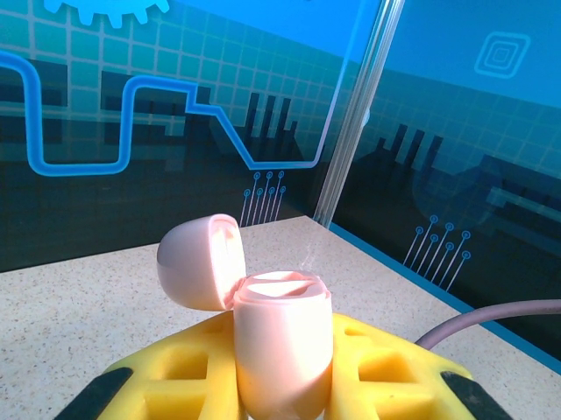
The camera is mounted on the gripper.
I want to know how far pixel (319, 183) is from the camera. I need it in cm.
91 cm

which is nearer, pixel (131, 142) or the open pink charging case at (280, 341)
the open pink charging case at (280, 341)

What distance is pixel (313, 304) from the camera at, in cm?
6 cm

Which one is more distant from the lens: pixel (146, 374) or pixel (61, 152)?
pixel (61, 152)

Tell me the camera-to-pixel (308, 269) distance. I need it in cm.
69 cm

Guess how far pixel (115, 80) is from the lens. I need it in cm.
47 cm

